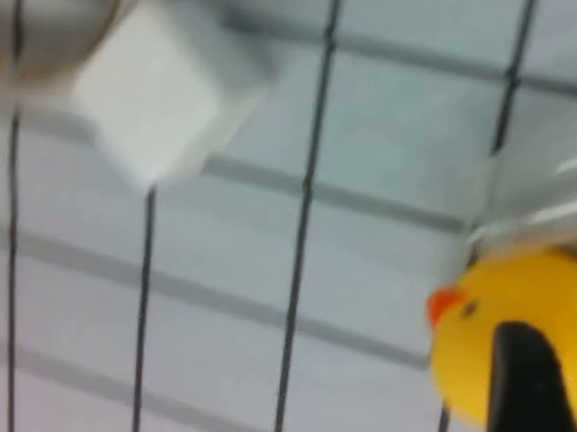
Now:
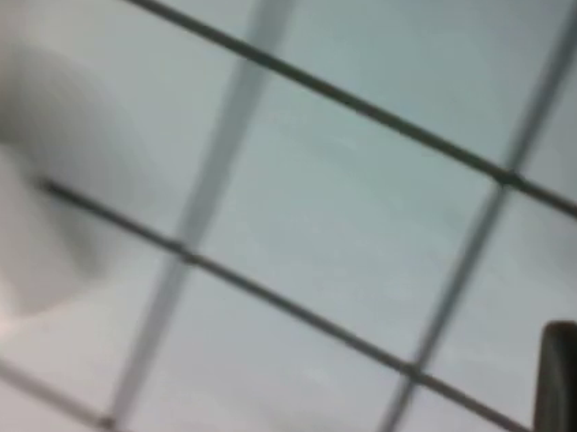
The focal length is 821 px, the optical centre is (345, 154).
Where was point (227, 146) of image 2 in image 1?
out of view
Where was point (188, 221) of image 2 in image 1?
[322, 14]
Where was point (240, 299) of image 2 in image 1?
[378, 61]
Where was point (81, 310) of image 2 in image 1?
[266, 106]
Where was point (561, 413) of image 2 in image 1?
on the gripper
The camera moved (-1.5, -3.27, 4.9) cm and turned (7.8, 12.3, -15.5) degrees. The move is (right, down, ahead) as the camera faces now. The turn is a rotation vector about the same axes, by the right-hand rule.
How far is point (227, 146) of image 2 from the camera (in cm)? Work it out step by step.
Match in image 1: out of view, so can't triangulate
Depth ≈ 19.6 cm
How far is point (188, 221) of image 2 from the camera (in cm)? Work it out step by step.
Match in image 1: (322, 14)
Lens distortion: small
With the camera's turn undone = (322, 14) rotated by (-7.8, -12.3, 15.5) degrees = (169, 99)
Shift in y = 99 − 221 = -122 px
Pixels from centre = 99 − 154 = -55 px
Depth = (focal length × move down − pixels from centre × move ahead) / shift = (821 × (-3.27) − (-55) × 4.9) / (-122) = (-2684.67 − (-269.5)) / (-122) = -2415.17 / (-122) = 19.8 cm
